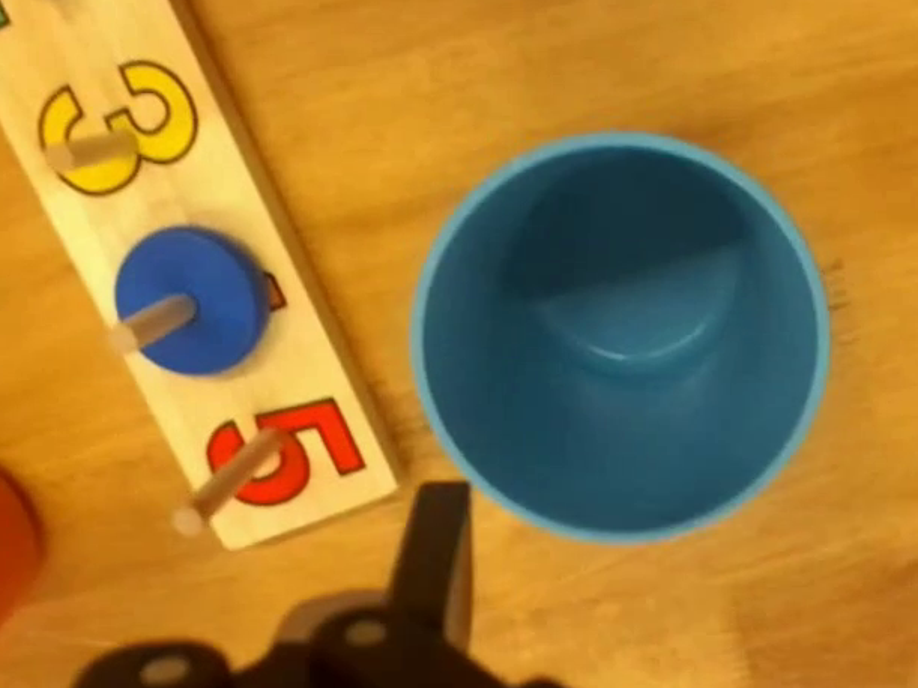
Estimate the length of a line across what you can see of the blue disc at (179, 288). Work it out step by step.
Real size ≈ 3.7 cm
Opposite edges: (136, 245), (246, 355)
Size in the image = √((246 − 136)² + (355 − 245)²) = 156 px
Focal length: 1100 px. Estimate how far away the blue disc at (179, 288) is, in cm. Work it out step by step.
Distance from the camera = focal length × real size / size in the image = 1100 × 3.7 / 156 = 26.1 cm
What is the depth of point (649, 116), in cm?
26.8
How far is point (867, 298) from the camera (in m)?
0.277
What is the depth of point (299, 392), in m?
0.288
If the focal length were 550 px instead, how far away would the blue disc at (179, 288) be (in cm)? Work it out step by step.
Distance from the camera = focal length × real size / size in the image = 550 × 3.7 / 156 = 13.0 cm
